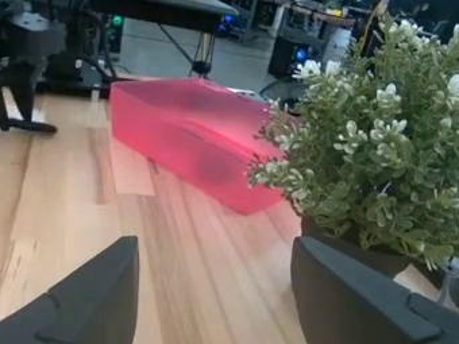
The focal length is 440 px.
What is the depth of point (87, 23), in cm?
67.0
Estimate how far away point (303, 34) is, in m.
4.742
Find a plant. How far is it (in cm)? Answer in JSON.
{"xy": [417, 165], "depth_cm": 23.3}
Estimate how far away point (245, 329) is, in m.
0.317
